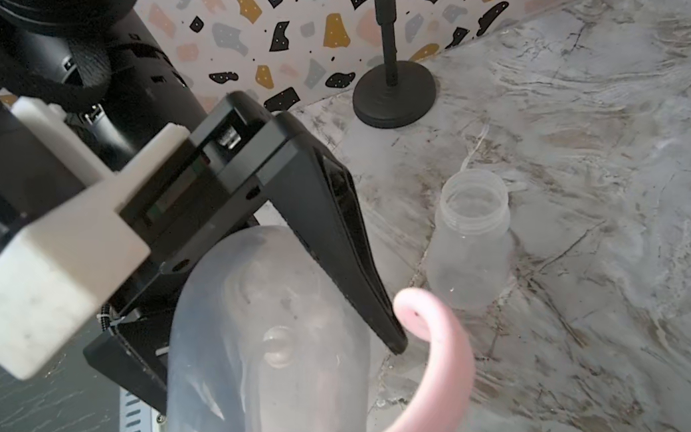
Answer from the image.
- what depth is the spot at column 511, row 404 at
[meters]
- Looks like 0.410 m.
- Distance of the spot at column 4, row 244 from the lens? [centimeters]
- It's 7.7 cm away.
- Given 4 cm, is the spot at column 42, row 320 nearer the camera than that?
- No.
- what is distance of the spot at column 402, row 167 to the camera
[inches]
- Estimated at 23.4 in.
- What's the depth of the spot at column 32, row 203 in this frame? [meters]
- It's roughly 0.083 m from the lens.
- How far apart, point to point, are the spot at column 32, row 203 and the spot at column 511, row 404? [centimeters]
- It comes to 42.3 cm.
